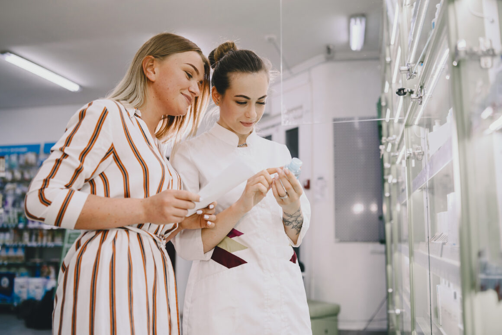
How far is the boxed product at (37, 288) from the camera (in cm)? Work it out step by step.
Endpoints: (37, 277), (37, 300)
Real size: about 32.9 cm
Size in the image = 300 - 277 = 23 px
Focal length: about 410 px
Depth = focal length * real size / size in the image = 410 * 32.9 / 23 = 586.5 cm
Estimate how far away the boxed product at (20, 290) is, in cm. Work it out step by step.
Endpoints: (17, 276), (16, 304)
Real size: about 41.0 cm
Size in the image = sqrt((17 - 16)^2 + (304 - 276)^2) = 28 px
Depth = focal length * real size / size in the image = 410 * 41.0 / 28 = 600.4 cm
